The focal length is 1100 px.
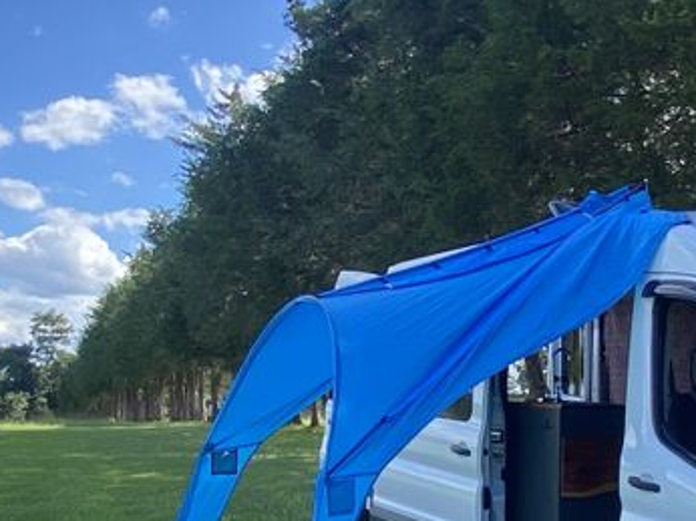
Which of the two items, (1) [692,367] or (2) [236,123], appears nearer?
(1) [692,367]

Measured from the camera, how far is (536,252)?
5257 mm

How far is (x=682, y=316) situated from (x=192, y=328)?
35530 millimetres

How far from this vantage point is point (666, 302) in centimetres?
504

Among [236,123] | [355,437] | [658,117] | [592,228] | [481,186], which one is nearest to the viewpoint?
[355,437]

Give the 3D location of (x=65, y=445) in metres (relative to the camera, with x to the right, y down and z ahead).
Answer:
(-8.43, 5.62, 33.99)

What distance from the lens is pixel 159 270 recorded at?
47400mm

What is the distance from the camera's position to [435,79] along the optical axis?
16823mm

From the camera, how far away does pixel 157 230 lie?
5407cm

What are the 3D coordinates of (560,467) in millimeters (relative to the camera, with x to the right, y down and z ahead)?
(1186, 1158, 5987)

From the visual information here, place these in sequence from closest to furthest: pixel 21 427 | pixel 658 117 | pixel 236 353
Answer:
pixel 658 117 → pixel 236 353 → pixel 21 427

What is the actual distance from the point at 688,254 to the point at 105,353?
2933 inches

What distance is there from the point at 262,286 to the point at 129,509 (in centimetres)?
1403

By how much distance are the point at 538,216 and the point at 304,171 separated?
8.52m

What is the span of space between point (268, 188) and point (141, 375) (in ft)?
153

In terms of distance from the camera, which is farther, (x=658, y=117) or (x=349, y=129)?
(x=349, y=129)

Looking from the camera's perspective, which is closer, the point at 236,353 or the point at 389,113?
the point at 389,113

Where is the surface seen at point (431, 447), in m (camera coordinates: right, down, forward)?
(0.55, 1.23, 7.14)

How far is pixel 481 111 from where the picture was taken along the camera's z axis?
1556 centimetres

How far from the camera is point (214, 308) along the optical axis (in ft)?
105

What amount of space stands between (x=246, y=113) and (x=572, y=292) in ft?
81.0

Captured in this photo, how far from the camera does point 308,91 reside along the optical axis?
24954mm

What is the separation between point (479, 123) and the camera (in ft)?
51.4
